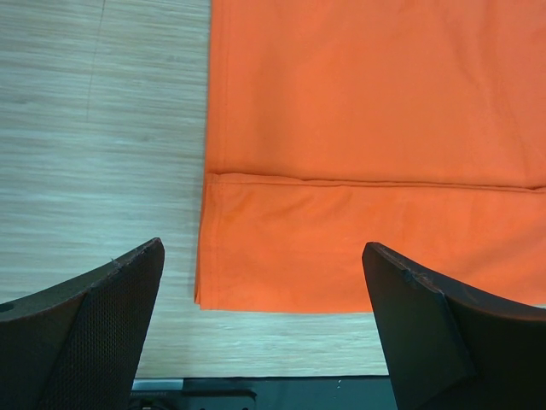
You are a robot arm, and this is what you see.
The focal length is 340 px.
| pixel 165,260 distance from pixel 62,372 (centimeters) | 23.3 |
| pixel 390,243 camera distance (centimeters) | 32.4 |
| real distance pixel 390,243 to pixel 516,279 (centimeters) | 15.0 |
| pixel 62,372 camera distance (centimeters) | 7.4 |
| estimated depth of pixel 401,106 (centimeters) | 31.1 |
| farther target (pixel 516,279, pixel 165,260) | pixel 516,279 |
